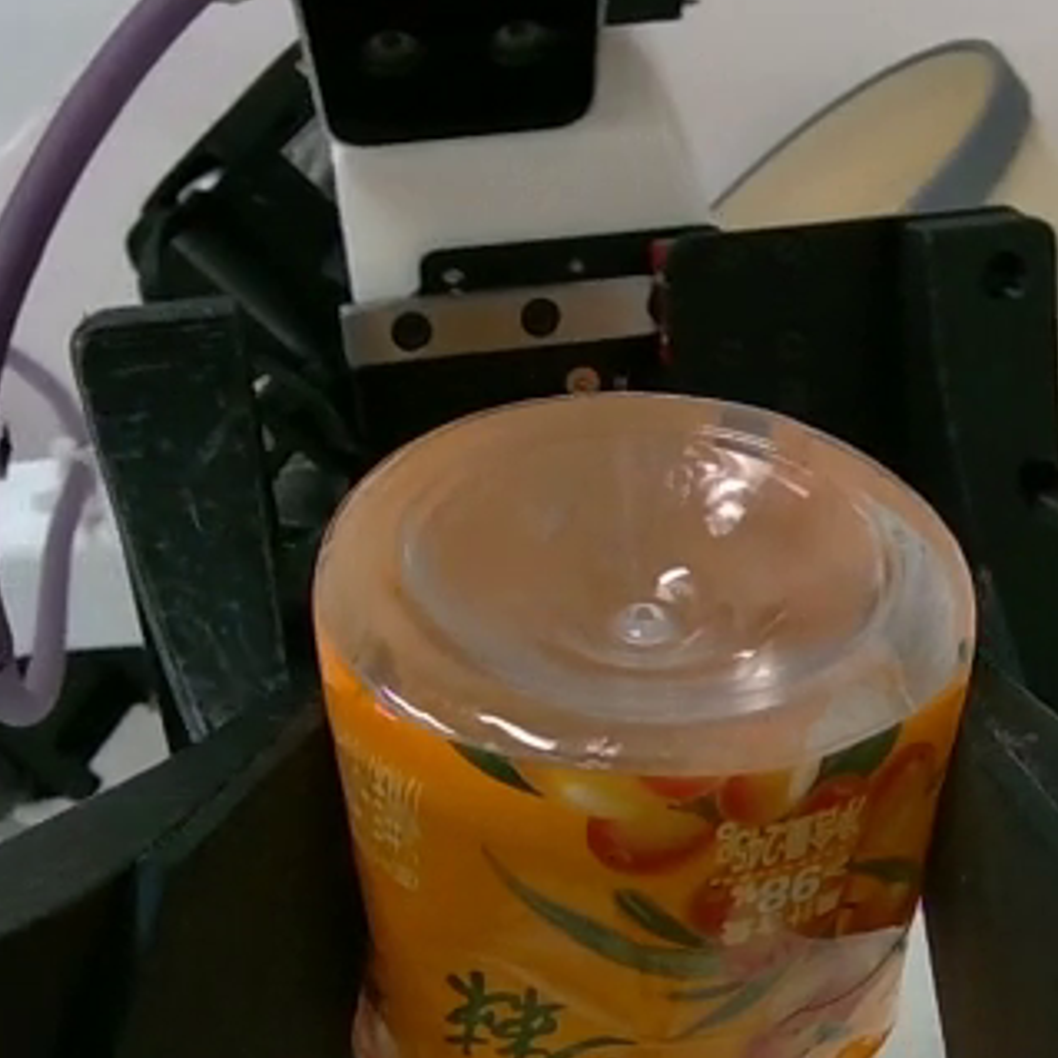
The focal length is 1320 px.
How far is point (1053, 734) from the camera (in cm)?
10.6
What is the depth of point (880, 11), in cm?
77.6
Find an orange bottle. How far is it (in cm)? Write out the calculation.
Position in the image: (645, 641)
Edges: (356, 834), (930, 834)
Span in pixels = 930 − 356 = 574 px
Physical span ≈ 4.9 cm
Depth = focal length × physical span / span in pixels = 1320 × 4.9 / 574 = 11.3 cm
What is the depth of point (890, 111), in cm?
74.4
